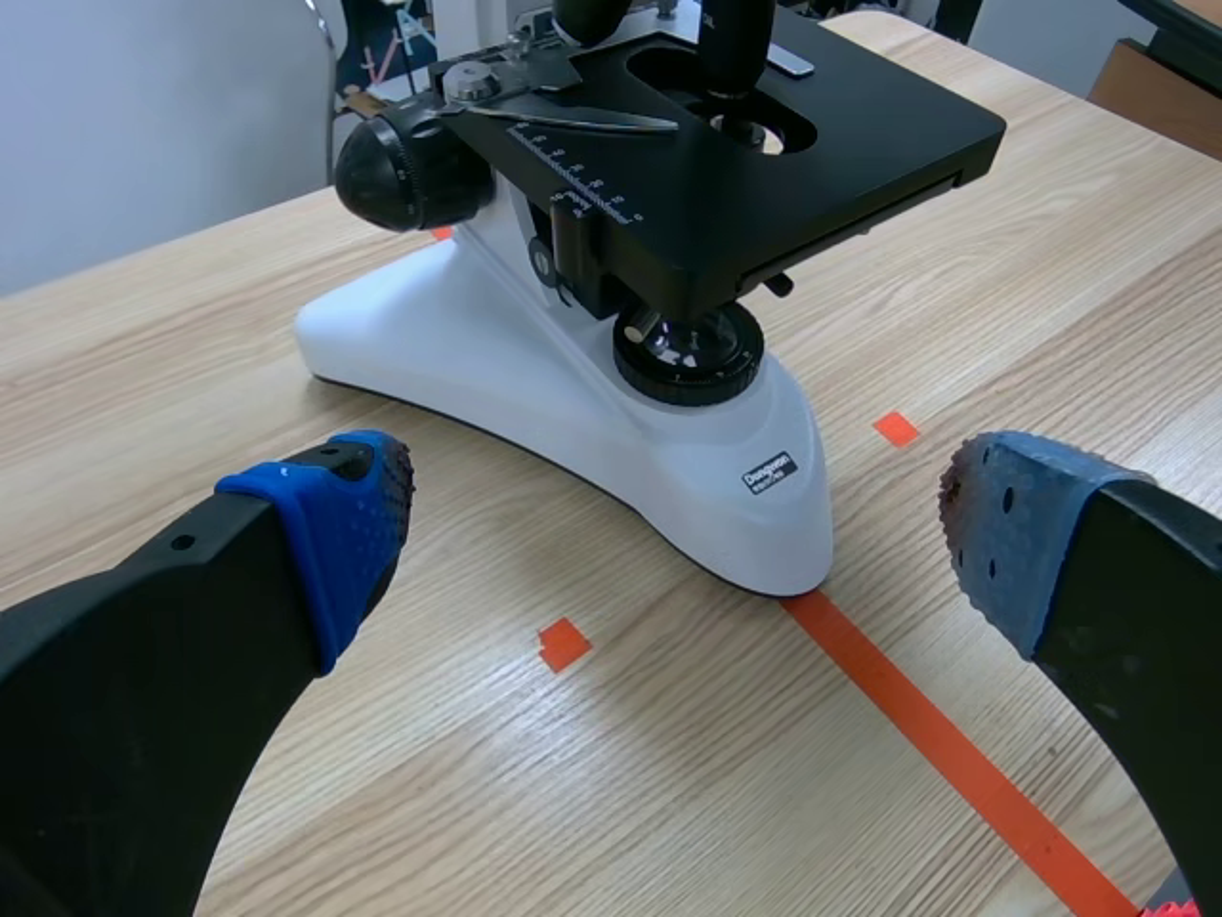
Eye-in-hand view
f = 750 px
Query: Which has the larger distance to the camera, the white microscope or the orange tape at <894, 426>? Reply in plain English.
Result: The orange tape is farther.
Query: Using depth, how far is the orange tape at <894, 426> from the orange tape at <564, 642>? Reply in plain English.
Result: It comes to 21.3 cm.
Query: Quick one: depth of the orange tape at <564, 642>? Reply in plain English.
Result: 32.1 cm or so.
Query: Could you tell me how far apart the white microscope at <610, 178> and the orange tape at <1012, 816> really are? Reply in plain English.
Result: Estimated: 27.1 cm.
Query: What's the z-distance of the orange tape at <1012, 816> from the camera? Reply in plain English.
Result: Looks like 28.2 cm.
